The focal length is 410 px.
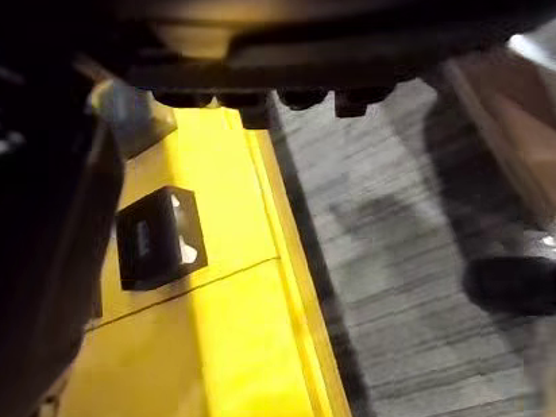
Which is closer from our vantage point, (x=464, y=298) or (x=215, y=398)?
(x=215, y=398)

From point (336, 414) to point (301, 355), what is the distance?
70 mm

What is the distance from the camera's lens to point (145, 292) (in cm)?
55.3

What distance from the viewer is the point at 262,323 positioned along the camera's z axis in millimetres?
474

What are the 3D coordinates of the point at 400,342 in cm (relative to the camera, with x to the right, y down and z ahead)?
(17.7, 19.6, 64.1)

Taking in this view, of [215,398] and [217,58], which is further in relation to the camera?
[215,398]

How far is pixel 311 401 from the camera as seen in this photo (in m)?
0.443

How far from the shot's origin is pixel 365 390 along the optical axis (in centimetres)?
65.3

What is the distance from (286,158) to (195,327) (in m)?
0.373

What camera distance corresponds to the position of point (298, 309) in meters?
0.467

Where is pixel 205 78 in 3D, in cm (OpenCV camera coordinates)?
(-1.2, -2.1, 6.4)

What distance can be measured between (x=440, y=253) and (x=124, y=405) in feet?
1.604

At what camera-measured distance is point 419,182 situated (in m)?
0.659

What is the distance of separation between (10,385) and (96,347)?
0.599 meters

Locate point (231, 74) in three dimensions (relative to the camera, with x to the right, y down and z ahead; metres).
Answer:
(-0.007, -0.021, 0.063)

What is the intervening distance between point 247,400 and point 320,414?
8.2 centimetres

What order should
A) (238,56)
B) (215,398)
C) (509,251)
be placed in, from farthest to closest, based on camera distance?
1. (509,251)
2. (215,398)
3. (238,56)

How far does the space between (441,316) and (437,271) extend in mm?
62

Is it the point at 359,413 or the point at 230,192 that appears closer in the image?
the point at 230,192

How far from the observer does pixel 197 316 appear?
0.512 m

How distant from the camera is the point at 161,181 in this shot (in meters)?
0.570

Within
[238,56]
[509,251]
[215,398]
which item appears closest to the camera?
[238,56]

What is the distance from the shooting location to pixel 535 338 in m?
0.581
